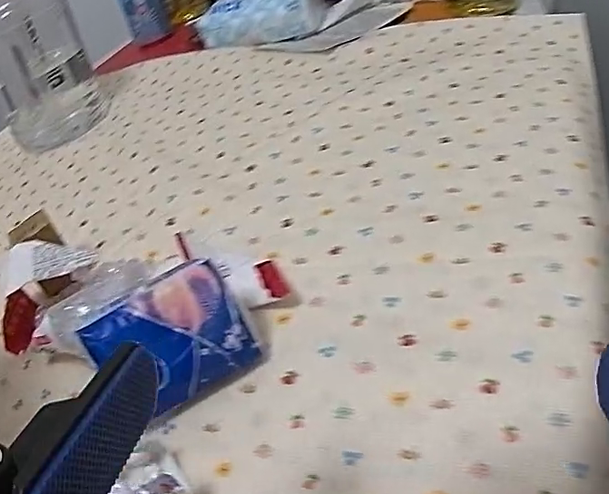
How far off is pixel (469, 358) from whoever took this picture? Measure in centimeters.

The camera is 23.4 centimeters from pixel (469, 358).

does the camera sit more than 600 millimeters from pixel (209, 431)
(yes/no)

no

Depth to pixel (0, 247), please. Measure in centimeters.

Looks like 42.7 centimeters.

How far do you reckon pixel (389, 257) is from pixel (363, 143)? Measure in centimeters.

I get 12.7 centimeters.

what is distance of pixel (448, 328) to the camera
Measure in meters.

Close to 0.250 meters.

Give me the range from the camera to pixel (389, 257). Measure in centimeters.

Its depth is about 29.9 centimeters.

